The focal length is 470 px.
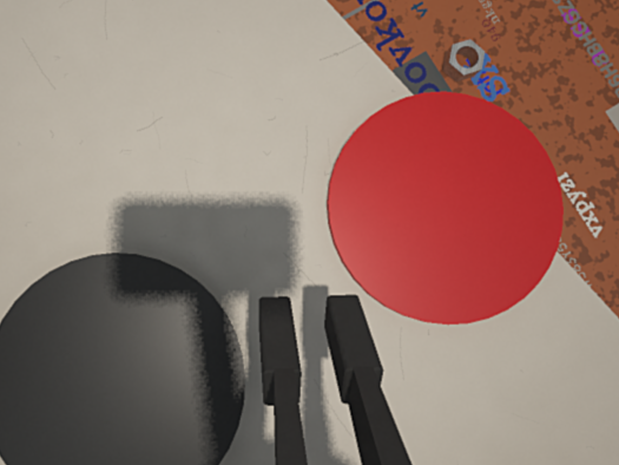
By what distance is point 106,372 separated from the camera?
0.16 meters

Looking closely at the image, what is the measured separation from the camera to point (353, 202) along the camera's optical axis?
18.4cm

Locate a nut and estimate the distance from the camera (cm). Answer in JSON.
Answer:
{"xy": [469, 53], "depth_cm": 20.1}

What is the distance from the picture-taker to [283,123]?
0.19 metres

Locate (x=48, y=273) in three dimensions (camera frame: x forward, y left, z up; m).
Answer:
(0.162, 0.097, -0.015)

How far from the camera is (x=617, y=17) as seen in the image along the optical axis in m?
0.22

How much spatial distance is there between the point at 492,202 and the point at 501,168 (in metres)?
0.01

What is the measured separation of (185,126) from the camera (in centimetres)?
18.1

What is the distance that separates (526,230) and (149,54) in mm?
161

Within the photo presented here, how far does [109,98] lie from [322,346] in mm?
127

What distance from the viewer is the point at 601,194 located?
20.7 centimetres

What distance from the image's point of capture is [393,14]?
20.1 centimetres

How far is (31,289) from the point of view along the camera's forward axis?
0.16 m

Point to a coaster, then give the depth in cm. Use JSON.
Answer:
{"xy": [445, 208], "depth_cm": 19.0}

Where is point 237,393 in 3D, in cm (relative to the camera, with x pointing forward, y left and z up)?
(17.0, 2.7, -5.9)
